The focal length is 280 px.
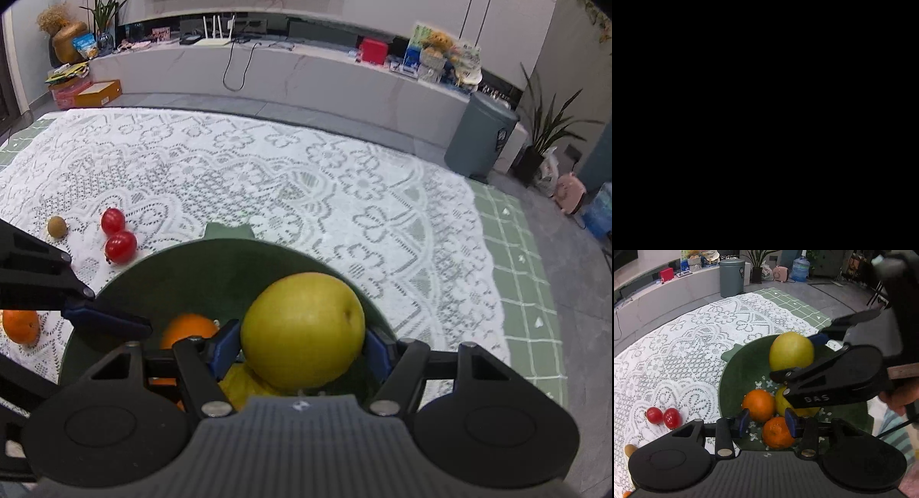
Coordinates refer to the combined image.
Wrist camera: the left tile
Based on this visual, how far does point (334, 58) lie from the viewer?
1.17 m

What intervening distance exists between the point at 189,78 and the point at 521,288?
1762 mm

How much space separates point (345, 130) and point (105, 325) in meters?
1.38

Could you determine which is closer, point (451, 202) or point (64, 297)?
point (64, 297)

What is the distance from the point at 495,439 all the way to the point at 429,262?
275 millimetres

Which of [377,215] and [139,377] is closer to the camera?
[139,377]

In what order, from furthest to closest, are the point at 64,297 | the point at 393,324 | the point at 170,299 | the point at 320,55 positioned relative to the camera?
1. the point at 320,55
2. the point at 393,324
3. the point at 170,299
4. the point at 64,297

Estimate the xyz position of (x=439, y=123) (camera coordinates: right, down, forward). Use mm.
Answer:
(712, -698, 1245)

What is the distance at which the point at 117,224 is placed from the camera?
0.829 ft

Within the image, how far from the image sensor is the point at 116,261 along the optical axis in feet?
0.78

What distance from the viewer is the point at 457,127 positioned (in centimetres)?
115.3

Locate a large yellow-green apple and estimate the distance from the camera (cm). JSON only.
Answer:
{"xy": [305, 329], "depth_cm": 11.1}

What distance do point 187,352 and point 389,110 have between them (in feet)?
4.95

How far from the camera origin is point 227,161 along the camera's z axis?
359mm

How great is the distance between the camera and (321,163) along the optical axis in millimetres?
379

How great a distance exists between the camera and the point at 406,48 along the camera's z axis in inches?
46.29

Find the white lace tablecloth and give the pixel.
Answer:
(268, 172)

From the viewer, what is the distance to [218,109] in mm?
1306

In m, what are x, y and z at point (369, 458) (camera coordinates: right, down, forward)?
(0.012, 0.034, 0.039)
